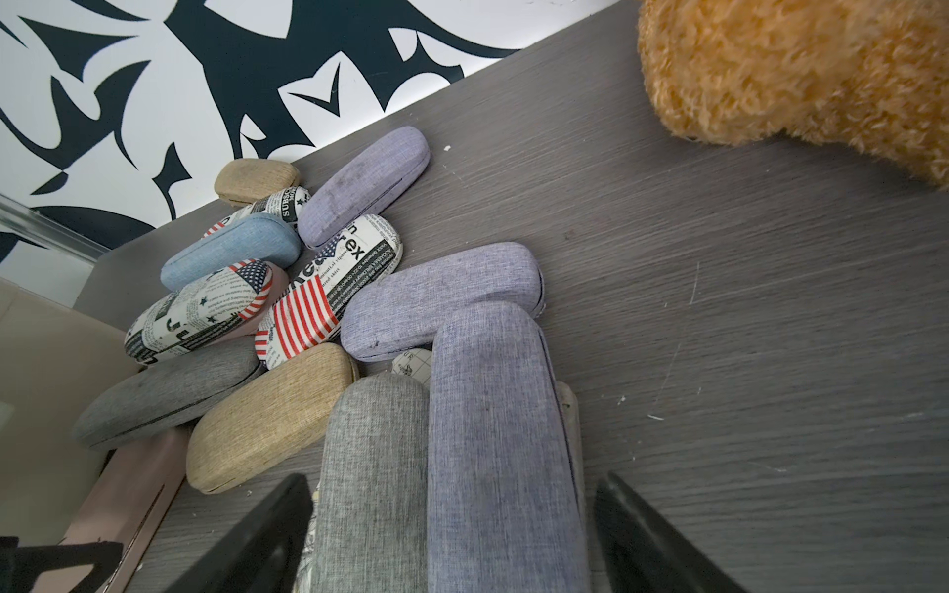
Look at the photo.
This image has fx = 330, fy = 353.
The camera depth at the grey case at pixel (375, 488) is 6 in.
Measured at the fingertips, my distance to the lilac case at pixel (498, 437) is 2 in.
